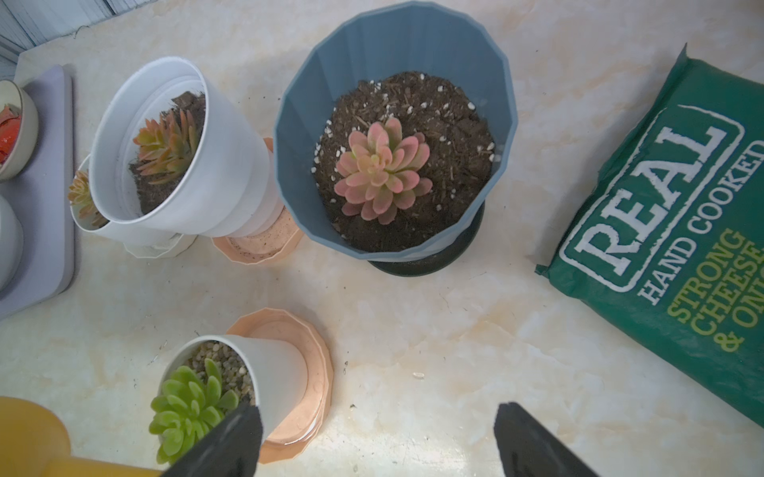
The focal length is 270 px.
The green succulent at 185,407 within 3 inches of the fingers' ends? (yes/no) No.
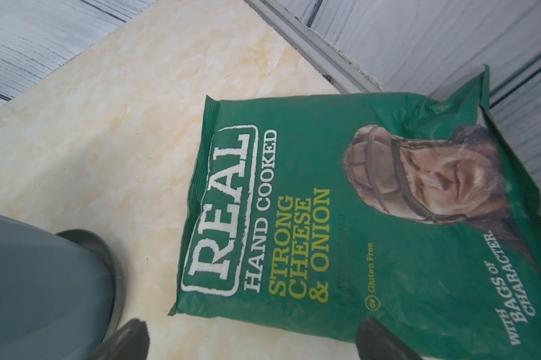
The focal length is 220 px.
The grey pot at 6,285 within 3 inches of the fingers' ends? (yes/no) No.
